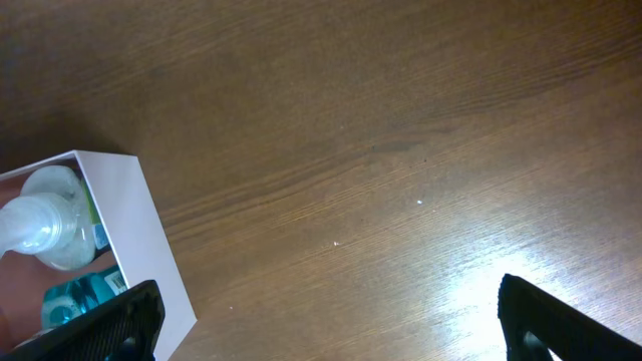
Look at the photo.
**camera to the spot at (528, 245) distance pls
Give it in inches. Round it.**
approx. 14 in

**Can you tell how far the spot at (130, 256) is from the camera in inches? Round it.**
approx. 11 in

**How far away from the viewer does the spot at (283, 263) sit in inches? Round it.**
approx. 14 in

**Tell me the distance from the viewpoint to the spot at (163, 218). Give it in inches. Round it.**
approx. 14 in

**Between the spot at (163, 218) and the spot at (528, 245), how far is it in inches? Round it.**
approx. 16 in

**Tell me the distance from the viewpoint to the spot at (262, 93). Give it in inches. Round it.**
approx. 14 in

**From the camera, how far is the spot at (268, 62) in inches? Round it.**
approx. 14 in

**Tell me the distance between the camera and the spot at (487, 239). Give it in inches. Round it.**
approx. 14 in

